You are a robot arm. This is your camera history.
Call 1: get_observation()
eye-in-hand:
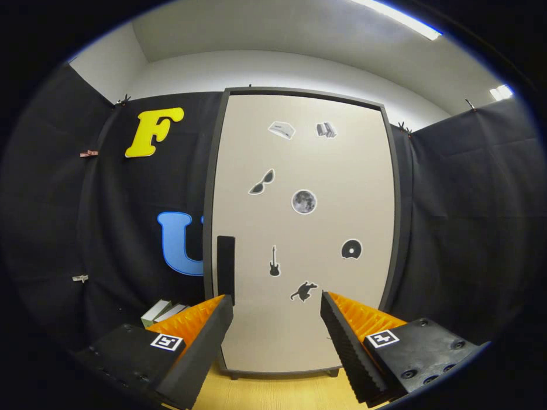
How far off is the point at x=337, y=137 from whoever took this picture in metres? 0.35
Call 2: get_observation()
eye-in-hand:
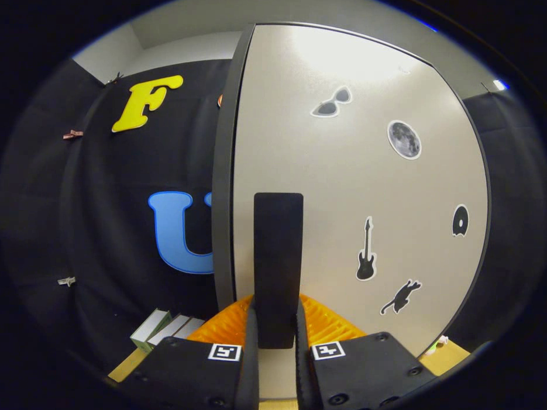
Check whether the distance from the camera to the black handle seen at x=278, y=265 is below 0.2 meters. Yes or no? Yes.
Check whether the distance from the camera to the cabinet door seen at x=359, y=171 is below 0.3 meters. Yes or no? Yes.
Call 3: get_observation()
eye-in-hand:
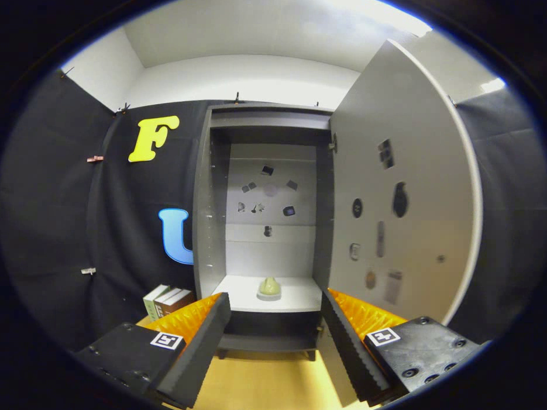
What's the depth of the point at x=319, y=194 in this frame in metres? 0.66
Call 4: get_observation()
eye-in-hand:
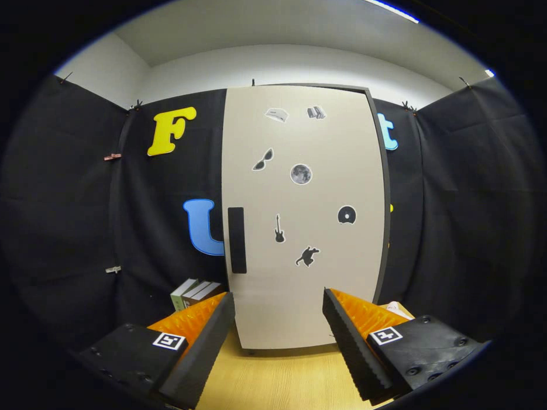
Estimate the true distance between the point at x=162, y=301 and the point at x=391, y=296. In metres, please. 1.36
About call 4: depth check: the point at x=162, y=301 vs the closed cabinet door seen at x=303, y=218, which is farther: point at x=162, y=301
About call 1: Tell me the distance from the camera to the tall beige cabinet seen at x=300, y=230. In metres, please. 0.33
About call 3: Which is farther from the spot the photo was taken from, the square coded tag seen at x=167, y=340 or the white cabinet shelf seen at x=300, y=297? white cabinet shelf
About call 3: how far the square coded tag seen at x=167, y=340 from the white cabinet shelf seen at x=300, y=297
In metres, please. 0.50
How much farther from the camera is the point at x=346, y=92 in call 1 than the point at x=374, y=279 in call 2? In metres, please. 0.91
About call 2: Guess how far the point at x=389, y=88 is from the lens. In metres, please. 0.15
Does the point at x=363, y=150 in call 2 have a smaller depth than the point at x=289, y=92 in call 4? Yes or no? Yes.
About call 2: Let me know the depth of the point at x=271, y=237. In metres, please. 0.11
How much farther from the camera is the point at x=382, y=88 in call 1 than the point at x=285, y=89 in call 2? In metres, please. 0.96
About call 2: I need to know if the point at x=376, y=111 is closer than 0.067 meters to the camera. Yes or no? No.
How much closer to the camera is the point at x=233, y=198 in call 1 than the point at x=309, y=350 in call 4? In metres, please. 0.13
